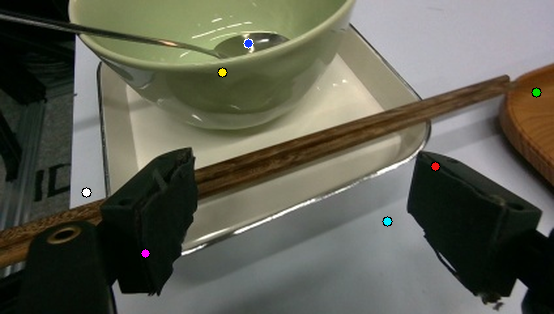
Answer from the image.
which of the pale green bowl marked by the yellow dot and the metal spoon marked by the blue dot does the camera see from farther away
The farther one is the metal spoon.

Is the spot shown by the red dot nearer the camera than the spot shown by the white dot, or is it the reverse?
It looks like the spot shown by the red dot is nearer.

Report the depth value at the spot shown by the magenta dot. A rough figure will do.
66 millimeters from the camera.

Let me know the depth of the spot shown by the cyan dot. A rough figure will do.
The spot shown by the cyan dot sits about 124 millimeters away.

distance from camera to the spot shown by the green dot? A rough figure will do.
It's about 150 millimeters away.

